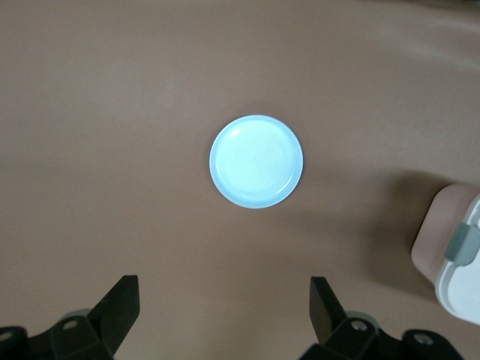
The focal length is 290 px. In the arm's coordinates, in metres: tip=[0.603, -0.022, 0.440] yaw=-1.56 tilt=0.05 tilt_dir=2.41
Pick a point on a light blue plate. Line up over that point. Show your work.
Light blue plate: pixel (256, 154)
Where the gripper would land: (244, 187)
Offset right in the image ≈ 0.025 m
Offset up in the image ≈ 0.068 m
Image right, in the arm's axes = (cos(yaw), sin(yaw)) = (cos(-1.56), sin(-1.56)) = (0.011, -1.000)
Image up, in the arm's axes = (-sin(yaw), cos(yaw)) = (1.000, 0.011)
Move = offset right × image right + offset up × image up = 0.025 × (0.011, -1.000) + 0.068 × (1.000, 0.011) = (0.068, -0.024) m
New position = tip + move = (0.603, -0.022) + (0.068, -0.024) = (0.671, -0.046) m
Distance to move = √(0.068² + (-0.024)²) = 0.072 m
Already lined up (within 0.02 m)? 0.072 ≥ 0.02, so no
